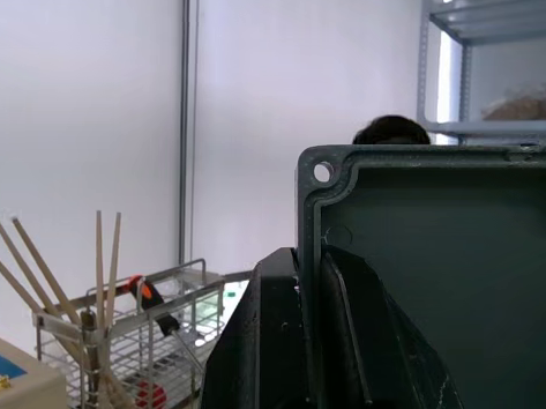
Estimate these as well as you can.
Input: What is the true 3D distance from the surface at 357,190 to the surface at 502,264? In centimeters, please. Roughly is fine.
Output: Approximately 4 centimeters.
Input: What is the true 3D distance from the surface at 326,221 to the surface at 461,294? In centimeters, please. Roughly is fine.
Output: Approximately 4 centimeters.
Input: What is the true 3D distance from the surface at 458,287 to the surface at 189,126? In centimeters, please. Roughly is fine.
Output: Approximately 89 centimeters.
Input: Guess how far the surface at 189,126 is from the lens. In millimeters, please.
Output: The camera is 951 millimeters from the surface at 189,126.
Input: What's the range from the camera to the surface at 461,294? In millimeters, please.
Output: Roughly 105 millimeters from the viewpoint.
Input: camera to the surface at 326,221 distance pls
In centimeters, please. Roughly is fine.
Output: It's roughly 10 centimeters from the lens.
